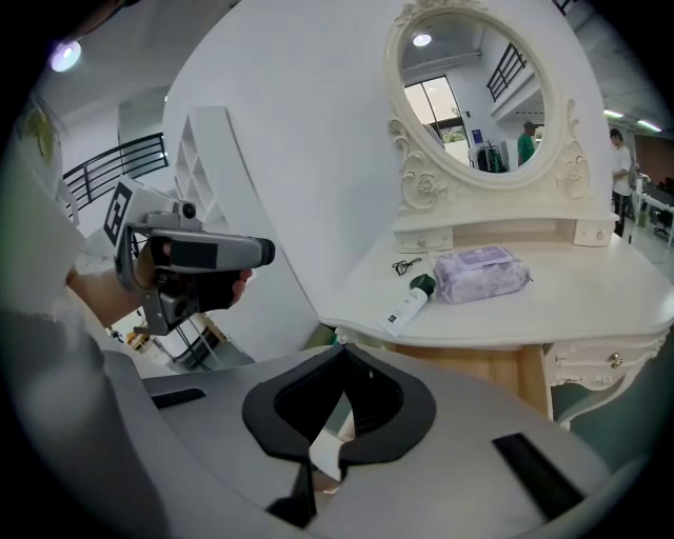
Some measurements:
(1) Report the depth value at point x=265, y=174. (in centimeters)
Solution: 84.4
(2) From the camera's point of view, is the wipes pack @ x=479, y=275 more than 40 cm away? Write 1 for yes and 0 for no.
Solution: 0
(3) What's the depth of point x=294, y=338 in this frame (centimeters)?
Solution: 116.6
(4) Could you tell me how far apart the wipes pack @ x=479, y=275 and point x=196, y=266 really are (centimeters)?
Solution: 35.1
